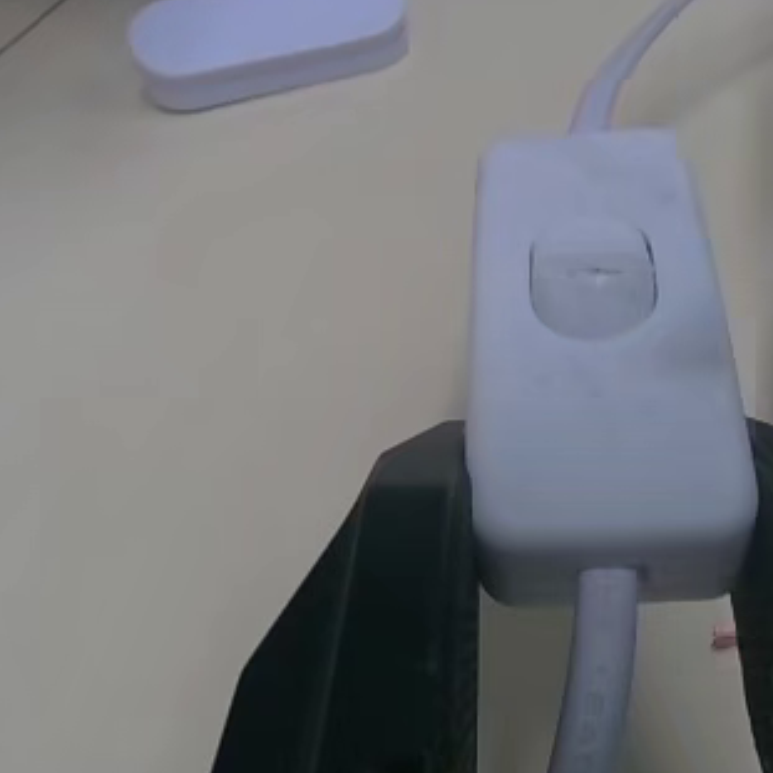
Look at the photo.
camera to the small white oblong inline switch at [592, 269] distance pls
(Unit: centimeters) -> 9.5
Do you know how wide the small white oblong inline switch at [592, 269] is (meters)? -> 0.012
